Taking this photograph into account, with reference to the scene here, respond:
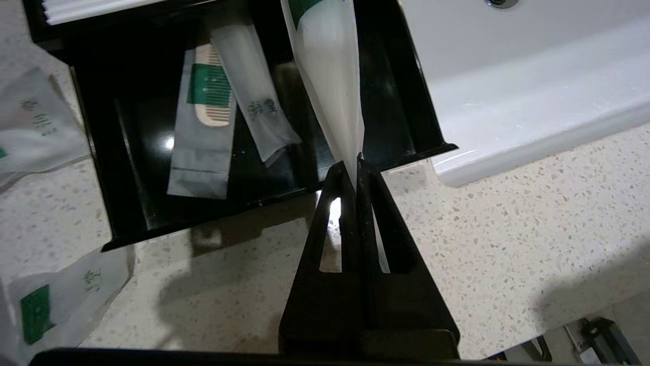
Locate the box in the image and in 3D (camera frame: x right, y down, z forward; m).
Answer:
[127,203], at (-0.123, 0.010, 0.205)

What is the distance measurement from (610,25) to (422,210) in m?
0.41

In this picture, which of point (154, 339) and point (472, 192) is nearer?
point (154, 339)

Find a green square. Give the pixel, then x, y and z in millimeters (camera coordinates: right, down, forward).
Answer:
[35,314], at (-172, 76, 196)

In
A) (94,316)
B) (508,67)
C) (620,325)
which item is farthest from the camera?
(620,325)

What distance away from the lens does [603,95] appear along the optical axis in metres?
0.41

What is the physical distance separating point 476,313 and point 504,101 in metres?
0.27

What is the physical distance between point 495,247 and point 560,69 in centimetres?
30.3

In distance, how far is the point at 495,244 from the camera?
0.26 meters

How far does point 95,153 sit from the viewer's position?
0.19 meters

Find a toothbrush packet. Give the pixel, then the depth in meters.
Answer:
[327,71], 0.143 meters

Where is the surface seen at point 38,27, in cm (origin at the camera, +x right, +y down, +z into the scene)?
(-15.1, -8.4, 17.4)

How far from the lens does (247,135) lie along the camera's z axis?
232 mm

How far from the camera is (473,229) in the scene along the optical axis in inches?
10.10

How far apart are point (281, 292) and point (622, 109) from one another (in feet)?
1.51

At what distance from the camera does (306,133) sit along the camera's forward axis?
0.24 metres

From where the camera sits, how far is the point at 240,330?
23.5cm

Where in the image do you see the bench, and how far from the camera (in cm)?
[508, 213], 26.1 cm

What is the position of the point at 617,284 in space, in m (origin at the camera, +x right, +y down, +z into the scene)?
(0.233, 0.078, 0.262)

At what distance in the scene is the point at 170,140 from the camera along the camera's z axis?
22.6 centimetres

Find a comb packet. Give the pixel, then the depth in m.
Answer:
(205, 127), 0.225 m

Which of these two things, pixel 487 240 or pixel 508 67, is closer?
pixel 487 240
